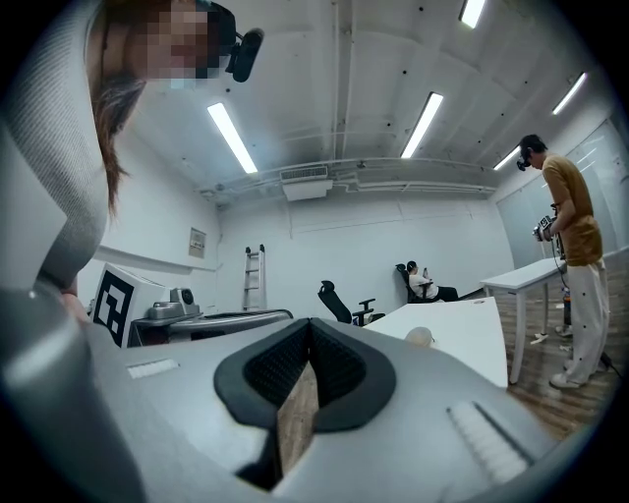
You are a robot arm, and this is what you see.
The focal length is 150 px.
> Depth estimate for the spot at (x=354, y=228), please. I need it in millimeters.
I'd say 2936 mm.
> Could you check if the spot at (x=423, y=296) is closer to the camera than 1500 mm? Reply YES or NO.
NO
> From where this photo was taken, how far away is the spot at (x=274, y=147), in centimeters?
It's 229.1 cm away.
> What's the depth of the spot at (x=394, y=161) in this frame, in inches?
I'd estimate 105.2 in.
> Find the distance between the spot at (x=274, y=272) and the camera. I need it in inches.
111.0 in.
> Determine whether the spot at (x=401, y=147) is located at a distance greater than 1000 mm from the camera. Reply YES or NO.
YES
